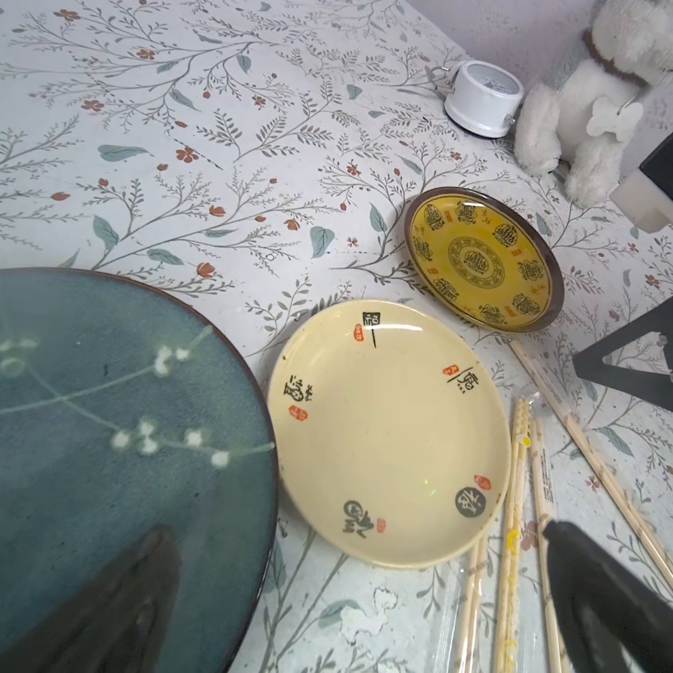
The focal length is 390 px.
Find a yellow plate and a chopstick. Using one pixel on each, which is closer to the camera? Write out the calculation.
Yellow plate: pixel (482, 258), depth ≈ 34.4 cm
Chopstick: pixel (540, 465), depth ≈ 25.3 cm
Compare the depths: 25.3 < 34.4
Closer to the camera: chopstick
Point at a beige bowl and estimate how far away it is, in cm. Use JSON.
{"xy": [386, 412], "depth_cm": 23.7}
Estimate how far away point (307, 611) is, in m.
0.180
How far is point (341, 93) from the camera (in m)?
0.423
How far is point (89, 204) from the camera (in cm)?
25.9
